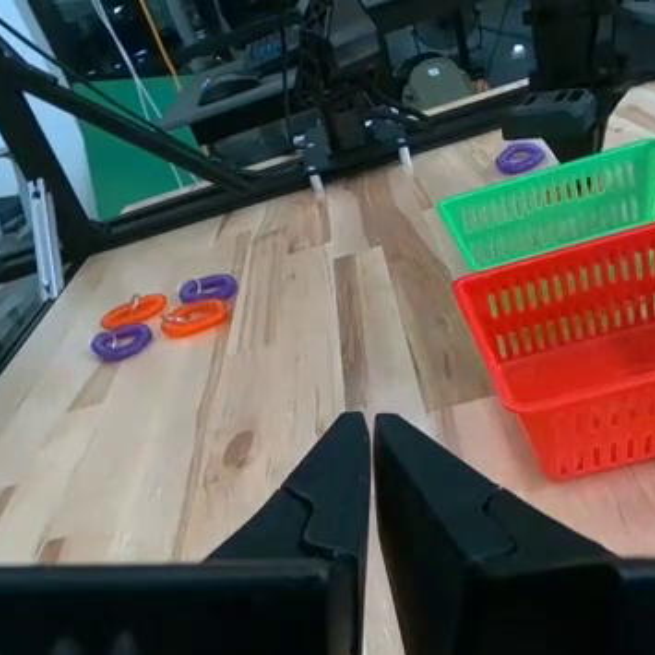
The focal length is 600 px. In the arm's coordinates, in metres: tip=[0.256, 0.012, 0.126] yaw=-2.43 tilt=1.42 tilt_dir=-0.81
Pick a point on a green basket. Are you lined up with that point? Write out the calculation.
Green basket: pixel (648, 181)
Where the gripper would land if lowered vertically: below the picture
Offset right in the picture ≈ 0.189 m
Offset up in the picture ≈ 0.308 m
Picture right, in the arm's axes = (cos(yaw), sin(yaw)) = (cos(-2.43), sin(-2.43)) = (-0.757, -0.653)
Picture up, in the arm's axes = (-sin(yaw), cos(yaw)) = (0.653, -0.757)
Move = offset right × picture right + offset up × picture up = 0.189 × (-0.757, -0.653) + 0.308 × (0.653, -0.757) = (0.058, -0.357) m
Goal = tip + move = (0.256, 0.012) + (0.058, -0.357) = (0.314, -0.345) m
Distance to move = √(0.058² + (-0.357)²) = 0.362 m
Lined up (within 0.02 m)? 0.362 ≥ 0.02, so no
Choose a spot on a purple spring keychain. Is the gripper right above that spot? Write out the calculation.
Purple spring keychain: pixel (115, 344)
Where the gripper would land if lowered vertically: below the picture
Offset right in the picture ≈ -0.234 m
Offset up in the picture ≈ 0.358 m
Picture right, in the arm's axes = (cos(yaw), sin(yaw)) = (cos(-2.43), sin(-2.43)) = (-0.757, -0.653)
Picture up, in the arm's axes = (-sin(yaw), cos(yaw)) = (0.653, -0.757)
Move = offset right × picture right + offset up × picture up = -0.234 × (-0.757, -0.653) + 0.358 × (0.653, -0.757) = (0.411, -0.118) m
Goal = tip + move = (0.256, 0.012) + (0.411, -0.118) = (0.667, -0.106) m
Distance to move = √(0.411² + (-0.118)²) = 0.428 m
Lined up (within 0.02 m)? 0.428 ≥ 0.02, so no
